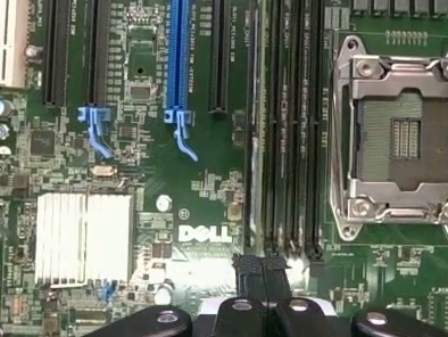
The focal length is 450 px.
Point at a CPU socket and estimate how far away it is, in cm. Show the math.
Location: (407, 155)
Opposite edges: (408, 223), (412, 57)
Size in the image = √((412 - 408)² + (223 - 57)²) = 166 px
Real size ≈ 8.4 cm
Depth = focal length × real size / size in the image = 450 × 8.4 / 166 = 22.8 cm
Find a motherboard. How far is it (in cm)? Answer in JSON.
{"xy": [293, 51], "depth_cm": 22.8}
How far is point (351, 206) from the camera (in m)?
0.224
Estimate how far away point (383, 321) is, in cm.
10.1
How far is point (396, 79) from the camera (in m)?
0.223
